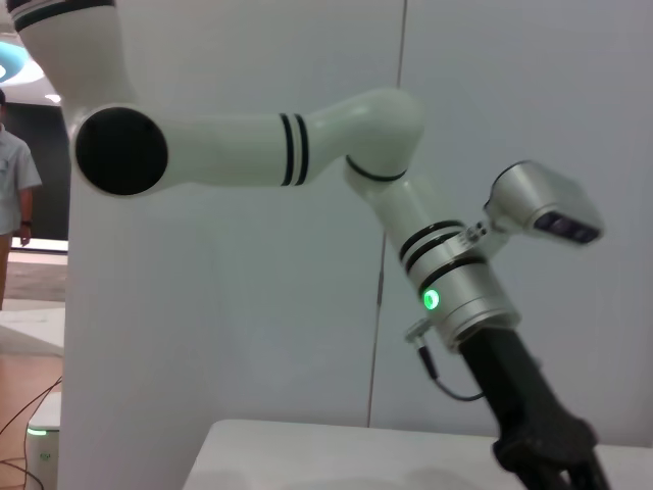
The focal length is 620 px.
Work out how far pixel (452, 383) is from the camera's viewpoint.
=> Maybe 806 millimeters.
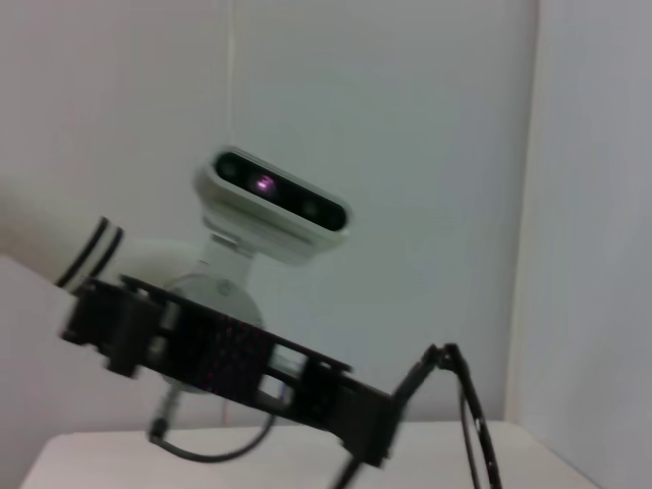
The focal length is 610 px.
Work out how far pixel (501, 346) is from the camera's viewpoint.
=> Maybe 841 millimeters.
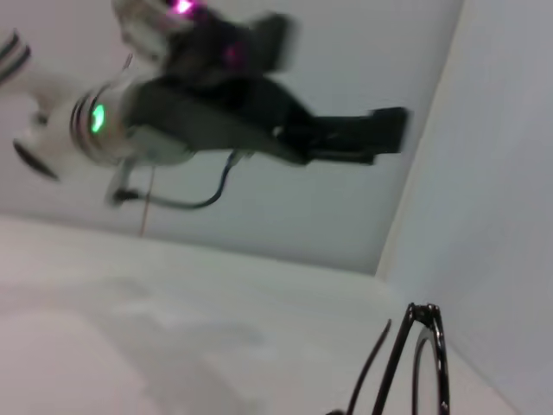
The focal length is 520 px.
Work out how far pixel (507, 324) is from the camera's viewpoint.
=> Maybe 549 millimeters.
